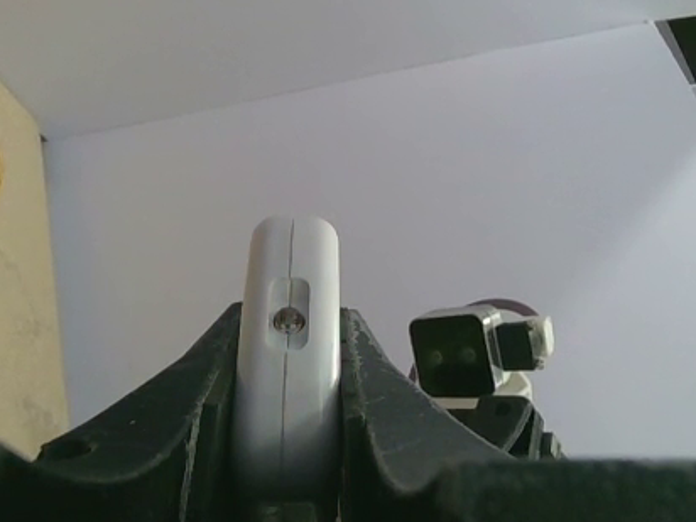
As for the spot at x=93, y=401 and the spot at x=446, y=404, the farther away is the spot at x=93, y=401.
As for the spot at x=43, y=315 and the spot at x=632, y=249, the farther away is the spot at x=632, y=249.
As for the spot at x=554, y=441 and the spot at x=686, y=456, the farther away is the spot at x=686, y=456.
